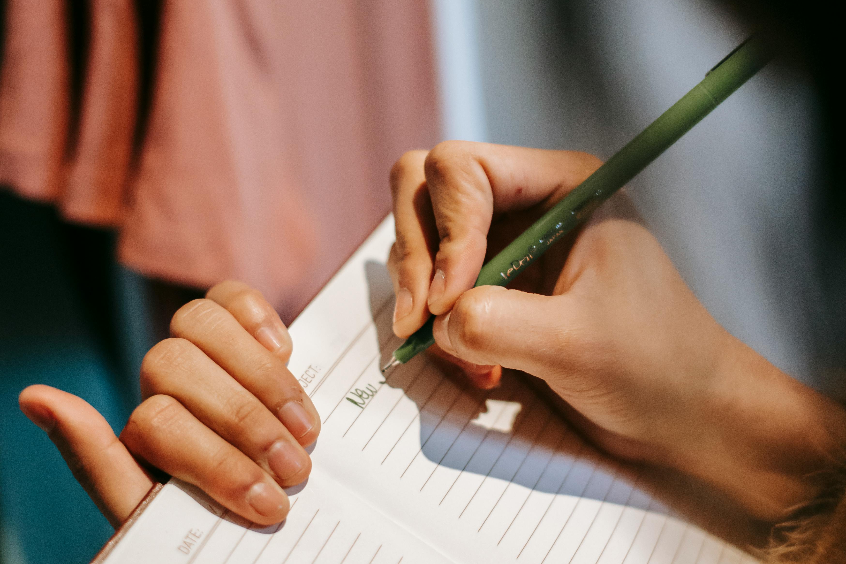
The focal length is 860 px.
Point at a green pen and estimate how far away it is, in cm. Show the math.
Location: (610, 178)
Opposite edges: (383, 372), (766, 44)
Span in the image = sqrt((766 - 383)^2 + (372 - 44)^2) = 504 px
True span: about 13.0 cm
Distance from the camera = focal length * true span / span in the image = 860 * 13.0 / 504 = 22.2 cm
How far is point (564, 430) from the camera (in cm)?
23.9
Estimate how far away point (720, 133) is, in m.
0.238
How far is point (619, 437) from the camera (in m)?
0.235
